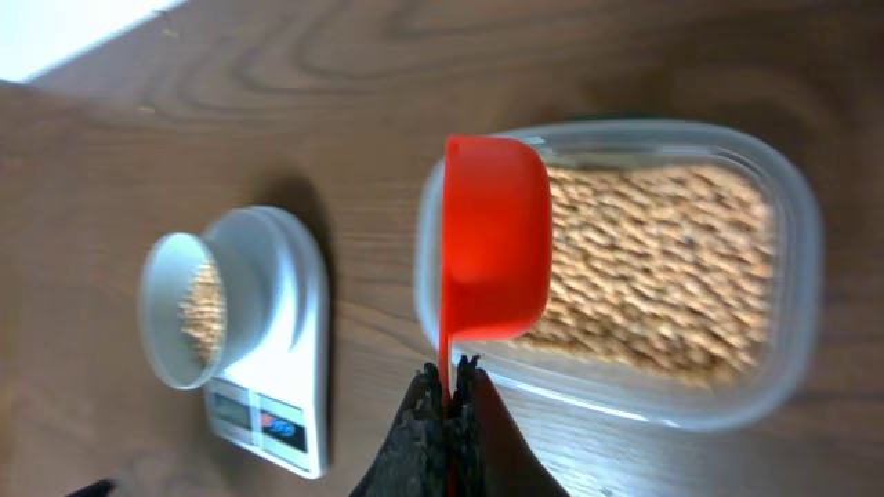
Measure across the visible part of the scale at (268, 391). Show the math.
Real size: about 22.2 cm
Opposite edges: (265, 207), (267, 458)
Size in pixels = sqrt((267 - 265)^2 + (458 - 207)^2) = 251 px
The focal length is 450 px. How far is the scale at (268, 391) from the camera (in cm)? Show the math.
Distance from the camera = focal length * real size / size in pixels = 450 * 22.2 / 251 = 39.8 cm
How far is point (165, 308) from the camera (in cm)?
38.1
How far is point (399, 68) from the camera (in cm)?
33.2
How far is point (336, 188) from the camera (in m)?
0.369
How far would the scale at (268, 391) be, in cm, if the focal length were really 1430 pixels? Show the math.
Distance from the camera = focal length * real size / size in pixels = 1430 * 22.2 / 251 = 126.5 cm
